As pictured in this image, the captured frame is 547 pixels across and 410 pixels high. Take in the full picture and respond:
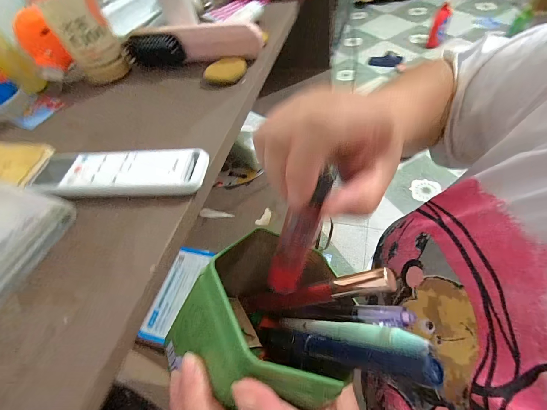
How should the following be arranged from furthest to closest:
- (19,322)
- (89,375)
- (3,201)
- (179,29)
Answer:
(179,29)
(3,201)
(19,322)
(89,375)

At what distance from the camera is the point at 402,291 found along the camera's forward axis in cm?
21.8

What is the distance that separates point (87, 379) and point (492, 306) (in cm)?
25.9

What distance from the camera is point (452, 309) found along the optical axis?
18.9 centimetres

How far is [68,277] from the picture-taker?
19.0 cm

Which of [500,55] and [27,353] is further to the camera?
[500,55]

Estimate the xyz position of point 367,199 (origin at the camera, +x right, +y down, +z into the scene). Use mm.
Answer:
(51, -3, 137)

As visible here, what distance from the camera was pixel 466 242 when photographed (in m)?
0.190

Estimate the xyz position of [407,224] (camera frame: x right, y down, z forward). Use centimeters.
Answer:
(13.0, 1.9, 24.7)

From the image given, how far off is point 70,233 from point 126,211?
0.145 feet

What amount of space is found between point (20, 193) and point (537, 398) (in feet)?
1.278

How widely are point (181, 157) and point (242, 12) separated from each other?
285 millimetres

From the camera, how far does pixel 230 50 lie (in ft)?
1.072

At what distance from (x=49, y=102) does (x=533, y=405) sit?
553mm

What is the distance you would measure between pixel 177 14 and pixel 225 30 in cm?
9.7

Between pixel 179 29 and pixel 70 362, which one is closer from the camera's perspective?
pixel 70 362

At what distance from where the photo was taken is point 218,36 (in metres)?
0.318

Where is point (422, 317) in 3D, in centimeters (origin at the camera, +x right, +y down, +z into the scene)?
(11.7, 8.9, 20.1)

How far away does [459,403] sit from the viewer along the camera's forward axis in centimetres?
16.1

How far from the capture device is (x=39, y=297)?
182mm

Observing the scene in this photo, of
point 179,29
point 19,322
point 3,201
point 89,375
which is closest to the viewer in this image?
point 89,375

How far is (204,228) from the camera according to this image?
0.622 meters
